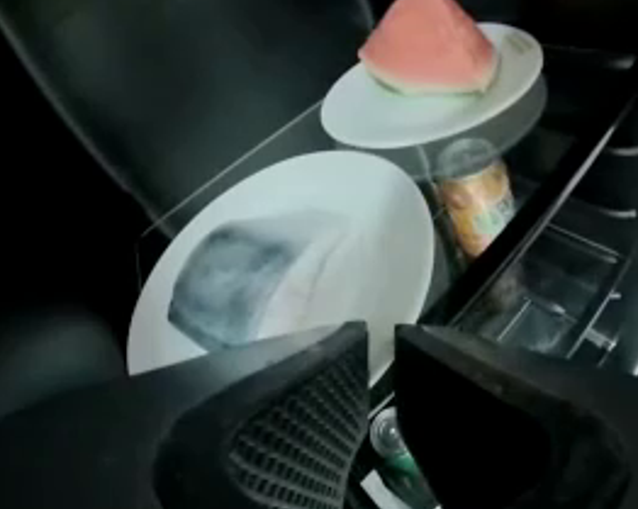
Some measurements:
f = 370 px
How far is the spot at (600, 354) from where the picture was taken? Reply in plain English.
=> Looking through the camera, the spot at (600, 354) is about 40.4 centimetres away.
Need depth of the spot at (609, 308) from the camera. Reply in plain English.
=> The spot at (609, 308) lies at roughly 34.7 centimetres from the camera.
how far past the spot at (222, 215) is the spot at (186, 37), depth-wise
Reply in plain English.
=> The depth of the spot at (186, 37) exceeds that of the spot at (222, 215) by 6.8 centimetres.
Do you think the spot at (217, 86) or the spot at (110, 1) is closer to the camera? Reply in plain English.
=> Between the spot at (110, 1) and the spot at (217, 86), the nearer to the camera turns out to be the spot at (110, 1).
